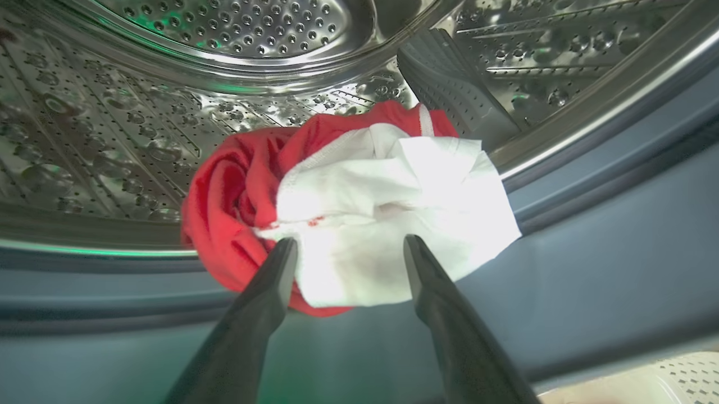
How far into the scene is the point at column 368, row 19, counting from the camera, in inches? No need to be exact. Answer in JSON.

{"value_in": 11}

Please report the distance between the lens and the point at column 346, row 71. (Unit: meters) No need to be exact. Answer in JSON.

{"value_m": 0.31}

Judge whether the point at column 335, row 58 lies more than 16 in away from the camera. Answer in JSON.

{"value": false}

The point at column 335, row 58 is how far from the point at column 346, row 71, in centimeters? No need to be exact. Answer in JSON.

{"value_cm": 2}

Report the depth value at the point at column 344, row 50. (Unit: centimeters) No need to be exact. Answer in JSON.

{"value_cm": 30}

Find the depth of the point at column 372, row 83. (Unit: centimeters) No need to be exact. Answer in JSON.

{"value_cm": 31}

